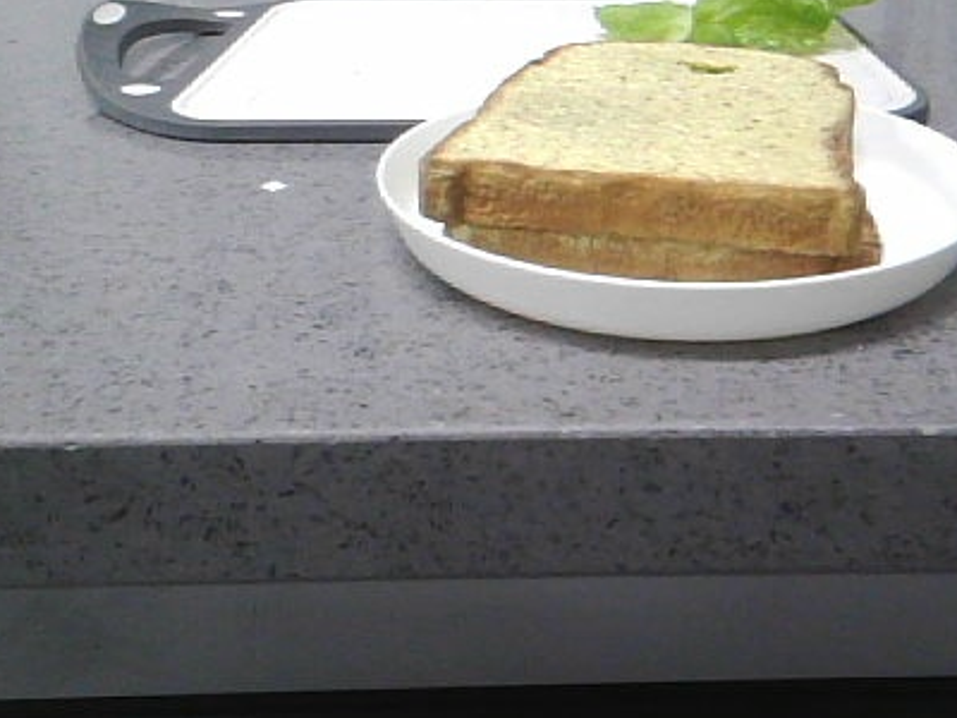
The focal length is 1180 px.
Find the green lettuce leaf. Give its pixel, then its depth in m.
(788, 8), 0.542 m
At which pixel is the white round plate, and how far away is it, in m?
(929, 197), 0.374 m
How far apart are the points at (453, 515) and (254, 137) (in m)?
0.228
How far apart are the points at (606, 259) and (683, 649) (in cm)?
10.5
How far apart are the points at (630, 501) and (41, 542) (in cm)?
13.4
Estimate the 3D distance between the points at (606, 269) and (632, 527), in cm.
7.4
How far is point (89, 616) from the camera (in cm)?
30.1
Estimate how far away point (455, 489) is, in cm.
26.6
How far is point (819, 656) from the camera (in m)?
0.314
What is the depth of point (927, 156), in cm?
38.4
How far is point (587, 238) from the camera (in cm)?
31.2
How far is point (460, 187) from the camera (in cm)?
31.0
